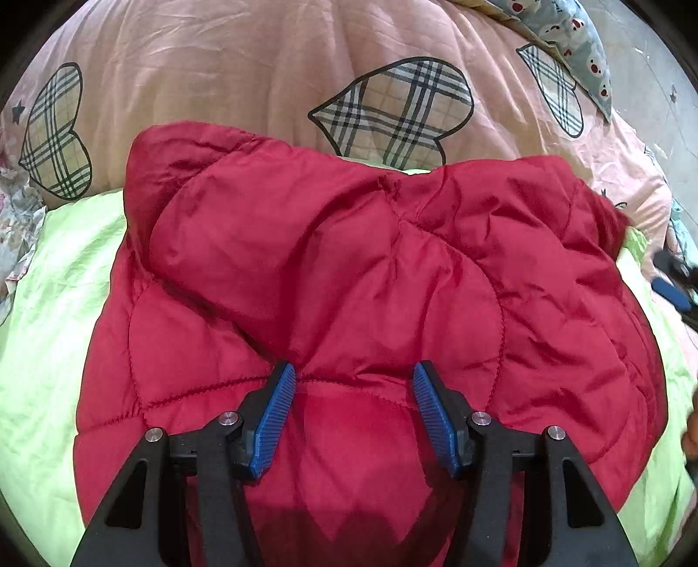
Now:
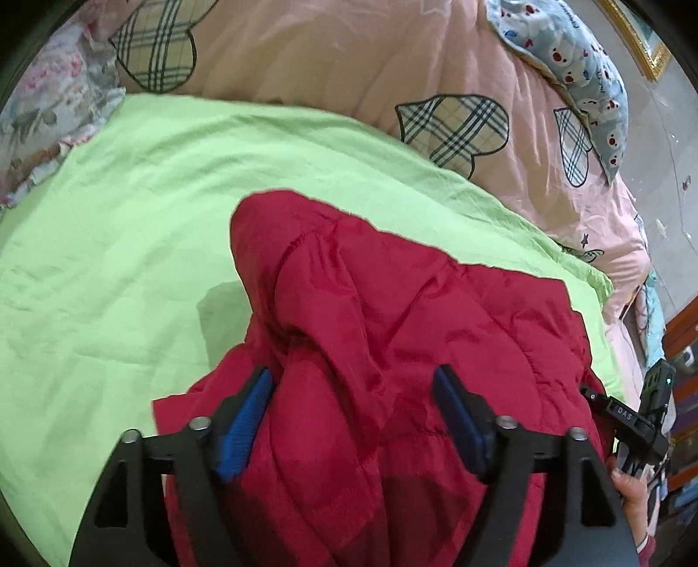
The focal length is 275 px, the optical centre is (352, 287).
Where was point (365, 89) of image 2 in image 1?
[263, 109]
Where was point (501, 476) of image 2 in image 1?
on the gripper
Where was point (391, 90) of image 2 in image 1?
[295, 96]
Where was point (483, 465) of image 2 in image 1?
on the gripper
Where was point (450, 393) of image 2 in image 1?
on the gripper
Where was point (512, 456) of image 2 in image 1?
on the gripper
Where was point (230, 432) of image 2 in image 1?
on the gripper
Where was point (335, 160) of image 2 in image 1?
hidden
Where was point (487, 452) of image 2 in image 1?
on the gripper
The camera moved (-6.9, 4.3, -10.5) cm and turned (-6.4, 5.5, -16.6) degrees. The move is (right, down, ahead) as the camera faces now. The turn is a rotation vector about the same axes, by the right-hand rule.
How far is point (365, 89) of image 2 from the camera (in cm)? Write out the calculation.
In image 1: (263, 109)
Lens distortion: too large to triangulate
Estimated depth ≈ 30.1 cm
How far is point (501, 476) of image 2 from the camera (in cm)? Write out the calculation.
In image 1: it moves with the camera, so can't triangulate
Estimated depth ≈ 4.9 cm
